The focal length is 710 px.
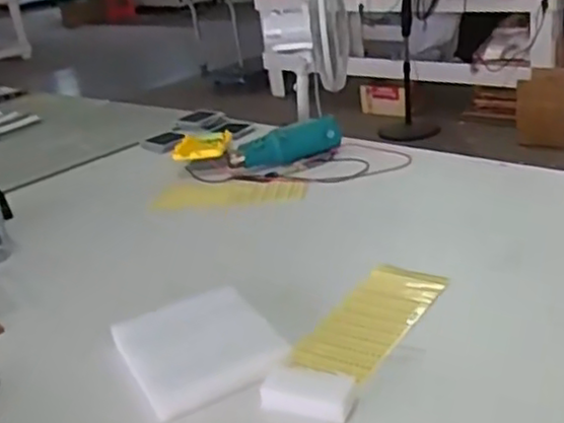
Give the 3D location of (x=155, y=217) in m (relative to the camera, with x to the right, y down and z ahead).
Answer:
(-0.220, 0.011, 1.280)

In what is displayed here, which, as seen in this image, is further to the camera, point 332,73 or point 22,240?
point 332,73

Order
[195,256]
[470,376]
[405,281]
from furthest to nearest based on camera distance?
[195,256] → [405,281] → [470,376]

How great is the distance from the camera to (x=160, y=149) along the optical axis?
166.2cm

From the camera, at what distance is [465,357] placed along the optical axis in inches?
31.64

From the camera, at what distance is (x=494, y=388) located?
75.0 cm

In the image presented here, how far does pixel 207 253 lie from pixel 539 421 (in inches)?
29.40

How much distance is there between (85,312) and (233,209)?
32.0cm

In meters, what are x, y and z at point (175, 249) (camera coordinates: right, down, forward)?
(-0.188, 0.067, 1.301)

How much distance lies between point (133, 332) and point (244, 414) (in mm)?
198

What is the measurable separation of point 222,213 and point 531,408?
731mm

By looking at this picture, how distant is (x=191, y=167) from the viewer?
1471 mm

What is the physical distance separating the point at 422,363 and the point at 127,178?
911mm

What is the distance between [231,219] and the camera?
131.4 centimetres

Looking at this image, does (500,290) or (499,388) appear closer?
(499,388)

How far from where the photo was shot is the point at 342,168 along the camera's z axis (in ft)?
4.672

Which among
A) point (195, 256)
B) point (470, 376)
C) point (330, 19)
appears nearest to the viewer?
point (470, 376)

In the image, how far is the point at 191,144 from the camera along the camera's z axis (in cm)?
148.8

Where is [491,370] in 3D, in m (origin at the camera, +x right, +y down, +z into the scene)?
(0.233, 0.177, 0.777)

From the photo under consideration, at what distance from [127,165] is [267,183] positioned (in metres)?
0.365

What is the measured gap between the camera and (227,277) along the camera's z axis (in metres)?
1.271

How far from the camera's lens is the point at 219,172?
4.835 feet

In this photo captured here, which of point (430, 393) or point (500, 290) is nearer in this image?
point (430, 393)
